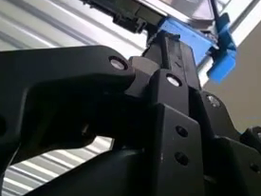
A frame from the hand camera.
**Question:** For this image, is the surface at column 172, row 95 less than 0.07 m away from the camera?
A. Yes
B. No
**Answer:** B

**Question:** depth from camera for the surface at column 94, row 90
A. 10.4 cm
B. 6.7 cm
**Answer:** A

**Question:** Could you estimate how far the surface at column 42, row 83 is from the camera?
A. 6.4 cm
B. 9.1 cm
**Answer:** B

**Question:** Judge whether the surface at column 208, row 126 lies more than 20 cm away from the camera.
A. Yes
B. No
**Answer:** B

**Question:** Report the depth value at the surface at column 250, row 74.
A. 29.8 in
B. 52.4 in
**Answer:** B

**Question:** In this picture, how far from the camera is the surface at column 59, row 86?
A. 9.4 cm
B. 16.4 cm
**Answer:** A

